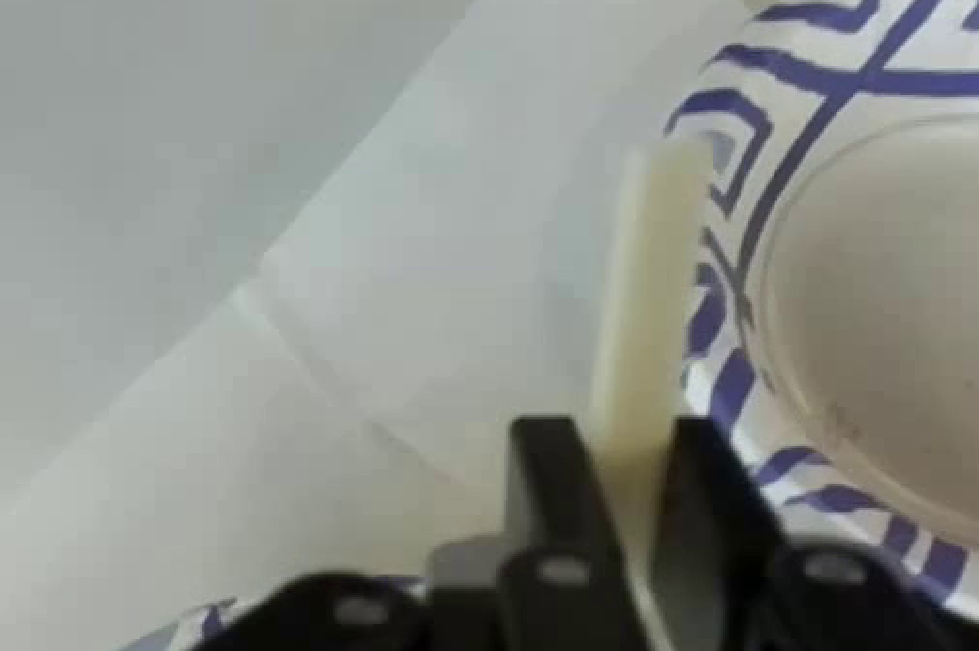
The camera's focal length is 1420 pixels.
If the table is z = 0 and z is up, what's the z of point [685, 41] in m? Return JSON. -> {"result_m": 0.017}
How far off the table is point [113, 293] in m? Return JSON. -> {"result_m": 0.000}
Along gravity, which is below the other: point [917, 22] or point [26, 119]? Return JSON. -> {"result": "point [26, 119]"}
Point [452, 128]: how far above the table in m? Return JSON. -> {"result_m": 0.025}
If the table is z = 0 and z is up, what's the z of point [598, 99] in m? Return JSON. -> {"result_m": 0.017}
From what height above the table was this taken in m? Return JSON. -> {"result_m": 0.267}
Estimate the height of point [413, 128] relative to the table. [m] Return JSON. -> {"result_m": 0.029}
